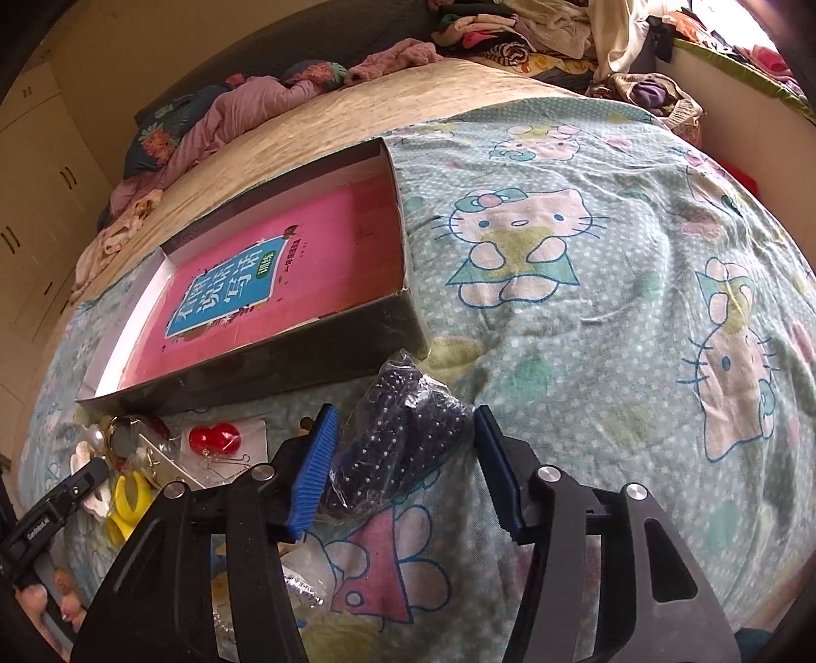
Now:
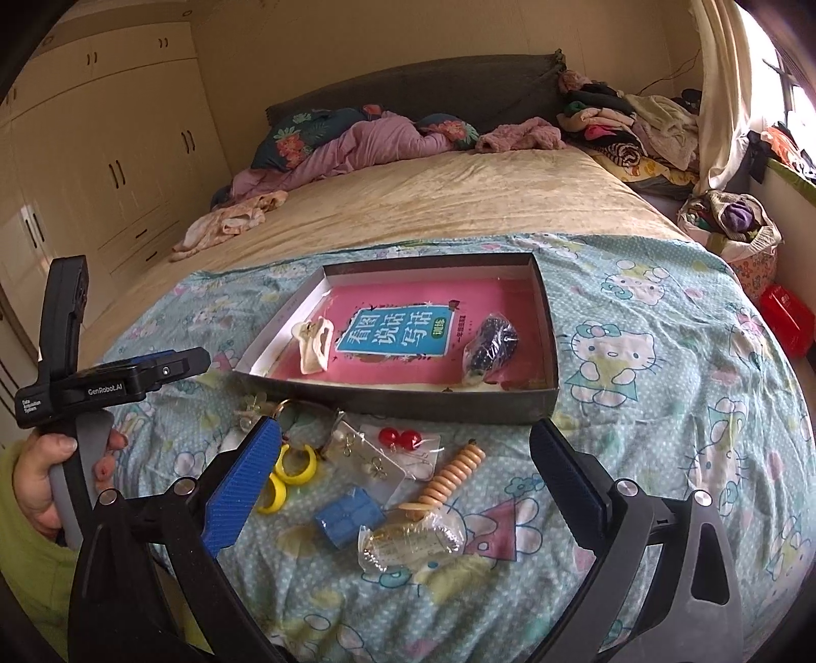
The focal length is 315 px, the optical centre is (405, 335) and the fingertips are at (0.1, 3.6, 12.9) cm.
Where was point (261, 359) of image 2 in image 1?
[106, 377]
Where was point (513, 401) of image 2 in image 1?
[350, 332]
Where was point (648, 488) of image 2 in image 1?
[635, 432]
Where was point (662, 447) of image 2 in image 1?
[636, 356]
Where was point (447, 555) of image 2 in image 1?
[310, 611]
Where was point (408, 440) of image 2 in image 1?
[220, 439]
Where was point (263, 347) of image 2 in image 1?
[105, 361]
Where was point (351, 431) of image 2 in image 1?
[149, 446]
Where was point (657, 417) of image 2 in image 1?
[617, 307]
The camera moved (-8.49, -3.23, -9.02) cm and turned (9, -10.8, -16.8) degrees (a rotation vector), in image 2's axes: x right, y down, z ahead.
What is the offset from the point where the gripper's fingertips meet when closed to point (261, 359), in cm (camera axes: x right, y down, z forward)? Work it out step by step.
Same point in image 1: (106, 377)
Lens distortion: too large to triangulate
Depth: about 33.1 cm
Right of the camera: about -16.4 cm
Down from the camera: about 2.8 cm
From the fingertips = (right, down, depth) - fingertips = (-16.4, 2.8, 33.1) - (0.1, 3.6, 12.9) = (-16.5, -0.8, 20.2) cm
Between the fingers? no
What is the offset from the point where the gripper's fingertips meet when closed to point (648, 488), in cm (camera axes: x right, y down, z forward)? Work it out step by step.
Same point in image 1: (635, 432)
Lens distortion: too large to triangulate
Depth: about 15.3 cm
Right of the camera: about 17.5 cm
Down from the camera: about 11.0 cm
From the fingertips = (right, down, depth) - fingertips = (17.5, 11.0, 15.3) - (0.1, 3.6, 12.9) = (17.4, 7.4, 2.4) cm
Between the fingers? no
